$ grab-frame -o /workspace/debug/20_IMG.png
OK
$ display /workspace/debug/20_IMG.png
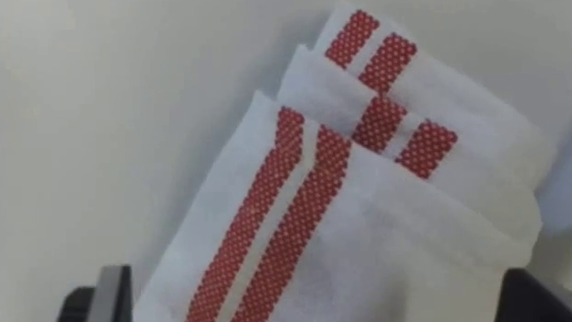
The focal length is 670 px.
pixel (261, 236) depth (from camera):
20.8 cm
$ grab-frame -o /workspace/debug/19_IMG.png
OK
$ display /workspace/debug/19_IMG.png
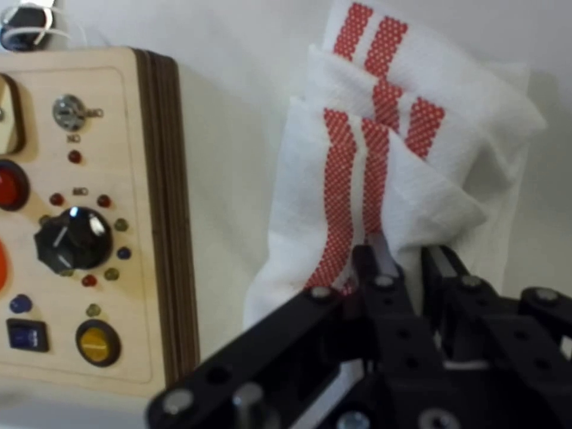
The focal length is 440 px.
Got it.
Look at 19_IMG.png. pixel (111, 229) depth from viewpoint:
19.7 cm
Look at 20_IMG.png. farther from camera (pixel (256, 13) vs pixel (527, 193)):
Pixel (256, 13)
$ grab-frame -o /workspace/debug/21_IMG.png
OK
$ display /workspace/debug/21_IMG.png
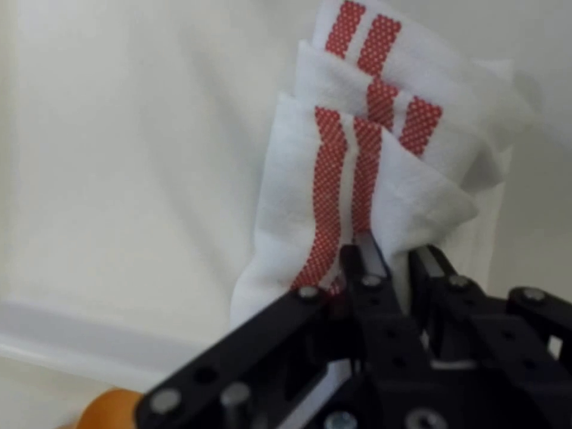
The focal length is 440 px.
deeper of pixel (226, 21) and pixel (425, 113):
Pixel (226, 21)
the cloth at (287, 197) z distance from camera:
16.4 cm
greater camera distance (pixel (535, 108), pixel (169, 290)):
Pixel (169, 290)
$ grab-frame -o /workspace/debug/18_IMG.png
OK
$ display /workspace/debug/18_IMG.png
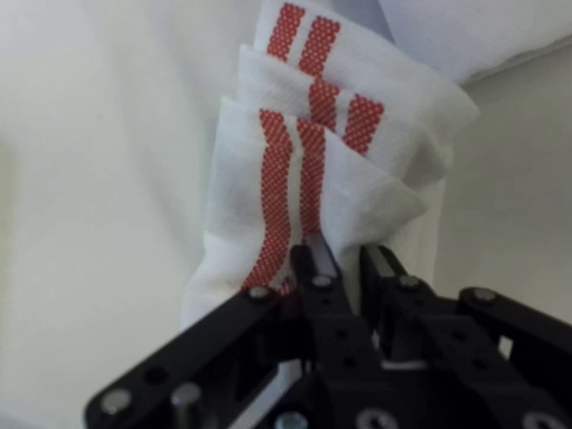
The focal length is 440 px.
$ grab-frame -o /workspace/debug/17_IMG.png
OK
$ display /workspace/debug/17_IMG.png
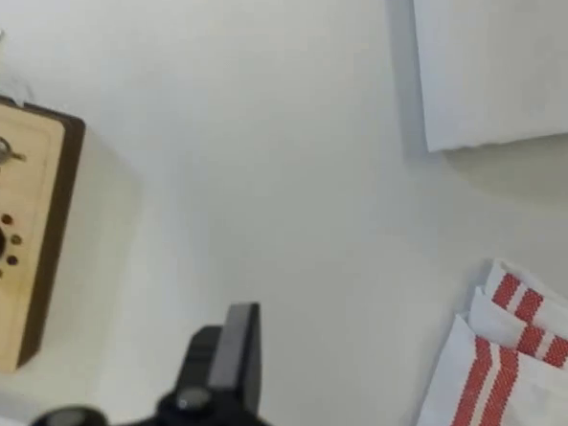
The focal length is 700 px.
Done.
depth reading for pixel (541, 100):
37.3 cm
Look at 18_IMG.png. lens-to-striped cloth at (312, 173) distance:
15.7 cm
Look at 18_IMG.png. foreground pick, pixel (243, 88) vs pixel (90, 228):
Pixel (243, 88)
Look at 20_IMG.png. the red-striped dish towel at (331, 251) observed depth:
20.0 cm
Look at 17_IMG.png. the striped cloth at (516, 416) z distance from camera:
37.1 cm
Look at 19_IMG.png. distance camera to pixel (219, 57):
19.5 cm
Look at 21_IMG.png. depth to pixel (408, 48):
14.3 cm
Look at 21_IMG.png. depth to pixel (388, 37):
14.5 cm
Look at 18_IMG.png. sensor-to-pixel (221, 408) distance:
9.4 cm
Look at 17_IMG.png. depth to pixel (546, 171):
38.5 cm
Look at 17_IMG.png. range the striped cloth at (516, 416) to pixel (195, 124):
23.9 cm
